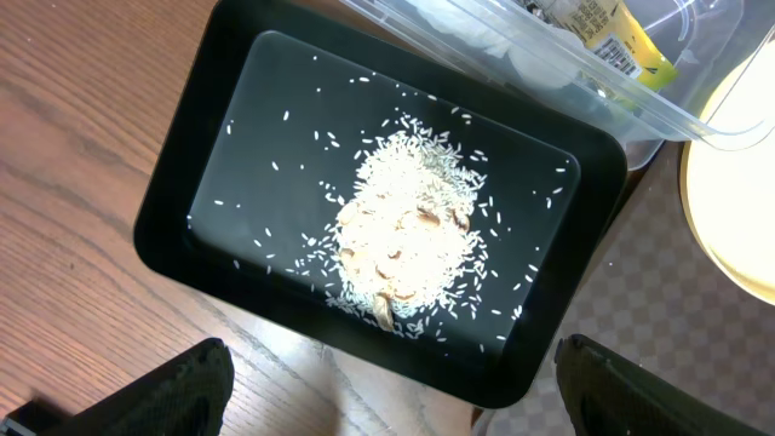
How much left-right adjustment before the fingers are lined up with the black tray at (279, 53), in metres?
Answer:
left: 0.078
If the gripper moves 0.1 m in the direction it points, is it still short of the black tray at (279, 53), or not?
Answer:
yep
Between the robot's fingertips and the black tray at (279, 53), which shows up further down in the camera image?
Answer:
the robot's fingertips
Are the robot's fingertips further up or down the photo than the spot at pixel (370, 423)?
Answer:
up
